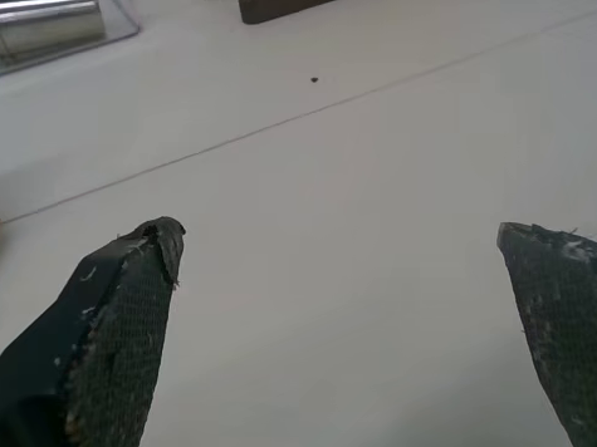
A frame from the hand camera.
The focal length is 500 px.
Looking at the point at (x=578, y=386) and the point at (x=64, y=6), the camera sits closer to the point at (x=578, y=386).
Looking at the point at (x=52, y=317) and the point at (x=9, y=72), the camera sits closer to the point at (x=52, y=317).
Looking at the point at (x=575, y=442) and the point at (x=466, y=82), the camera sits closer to the point at (x=575, y=442).
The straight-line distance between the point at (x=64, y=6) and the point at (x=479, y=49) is thirty-two centimetres.
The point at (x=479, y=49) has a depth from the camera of thirty-three centimetres.
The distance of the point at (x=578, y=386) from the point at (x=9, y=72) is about forty-four centimetres.
